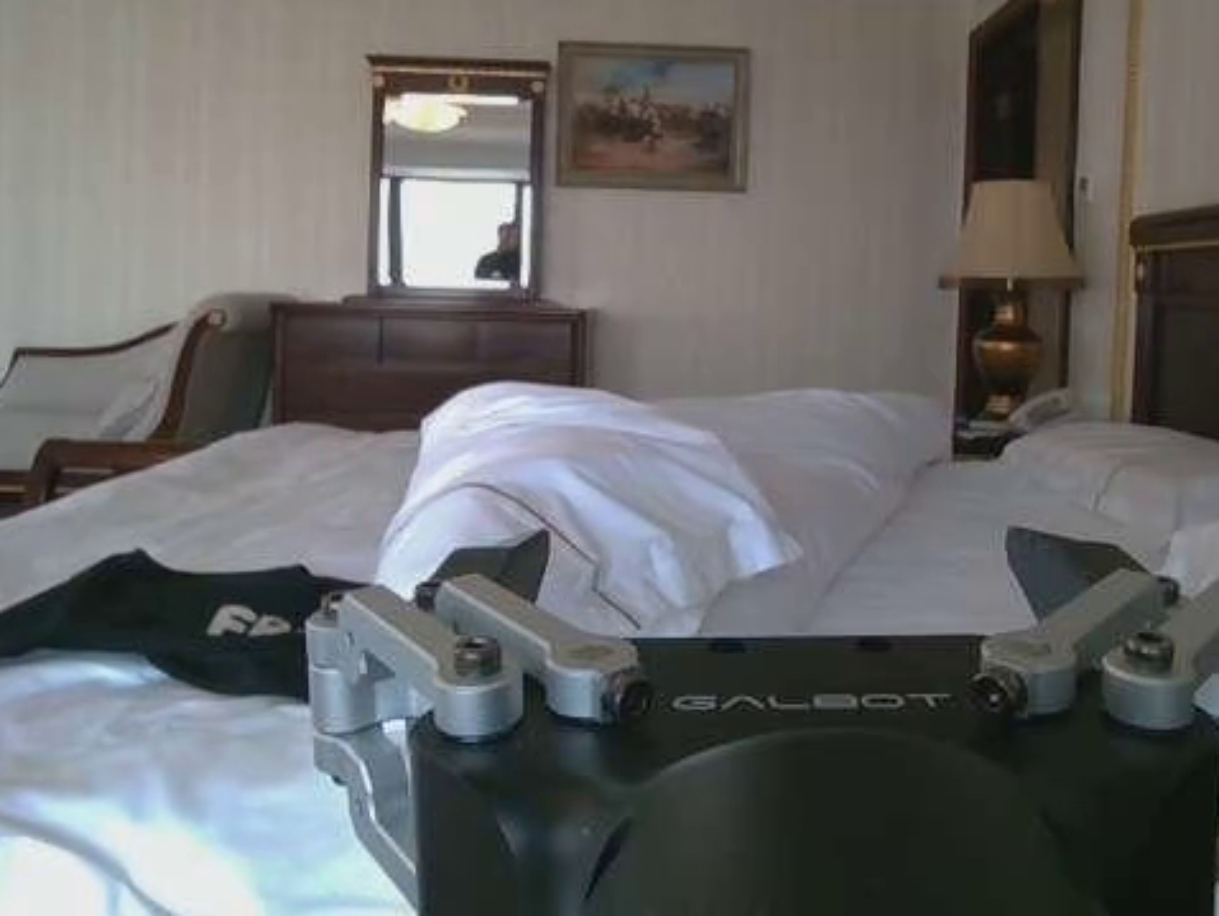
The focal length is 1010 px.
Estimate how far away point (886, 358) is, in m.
4.133
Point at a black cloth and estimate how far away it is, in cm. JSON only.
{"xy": [220, 631], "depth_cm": 89.7}
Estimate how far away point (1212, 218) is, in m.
2.122
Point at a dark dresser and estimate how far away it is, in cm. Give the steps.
Position in the image: (360, 363)
Endpoints: (276, 364), (585, 364)
Span in the image = 585 − 276 = 309 px
Physical span ≈ 108.9 cm
Depth = focal length × physical span ÷ span in the image = 1010 × 108.9 ÷ 309 = 356.0 cm
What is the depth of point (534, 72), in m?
3.951
